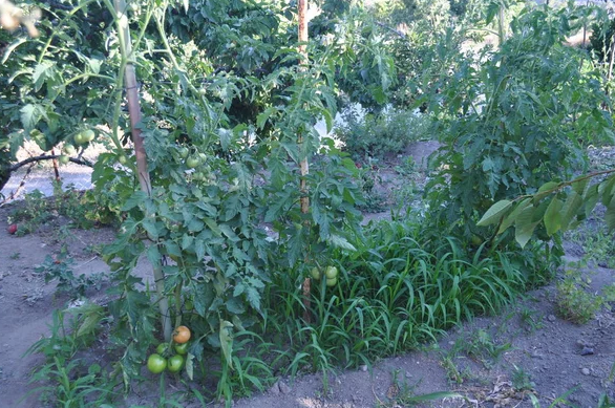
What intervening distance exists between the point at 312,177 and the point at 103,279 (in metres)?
2.09

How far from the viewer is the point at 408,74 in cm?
889

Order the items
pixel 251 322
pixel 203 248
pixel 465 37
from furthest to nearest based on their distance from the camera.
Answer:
pixel 465 37 > pixel 251 322 > pixel 203 248

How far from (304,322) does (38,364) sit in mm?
1492

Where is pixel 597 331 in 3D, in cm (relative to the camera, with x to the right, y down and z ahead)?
(174, 77, 306)

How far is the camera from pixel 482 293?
3164 mm

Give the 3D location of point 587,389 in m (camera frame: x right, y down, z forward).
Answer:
(1.40, 0.93, 2.55)

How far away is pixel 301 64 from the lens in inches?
99.5

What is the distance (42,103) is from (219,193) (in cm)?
88

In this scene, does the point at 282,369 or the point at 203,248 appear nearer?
the point at 203,248

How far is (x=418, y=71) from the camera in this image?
871cm

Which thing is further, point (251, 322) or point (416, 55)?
point (416, 55)

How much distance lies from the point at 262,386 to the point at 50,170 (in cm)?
680

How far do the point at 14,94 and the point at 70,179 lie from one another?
4.06 metres

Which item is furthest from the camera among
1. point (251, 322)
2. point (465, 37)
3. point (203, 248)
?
point (465, 37)

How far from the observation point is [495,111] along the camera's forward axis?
314 cm

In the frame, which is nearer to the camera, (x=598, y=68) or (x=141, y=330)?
(x=141, y=330)

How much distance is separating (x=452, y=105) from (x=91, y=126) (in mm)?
2131

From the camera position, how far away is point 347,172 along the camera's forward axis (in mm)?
2643

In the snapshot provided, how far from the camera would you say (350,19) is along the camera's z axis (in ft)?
8.08

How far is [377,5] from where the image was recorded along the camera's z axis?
435 inches

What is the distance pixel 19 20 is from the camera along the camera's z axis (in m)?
2.58

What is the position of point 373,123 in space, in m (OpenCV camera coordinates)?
(0.96, -1.18, 7.47)
